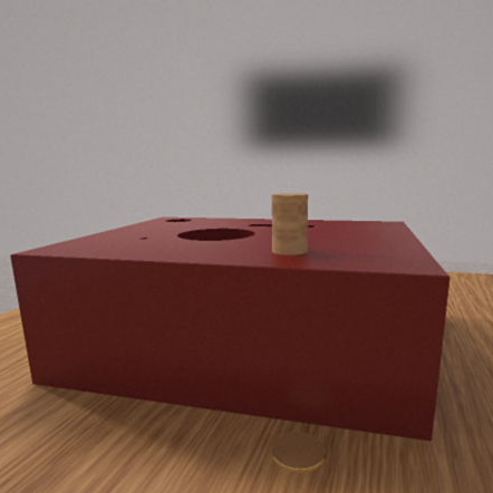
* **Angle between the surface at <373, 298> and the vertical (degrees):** 0 degrees
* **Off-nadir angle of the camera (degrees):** 79 degrees
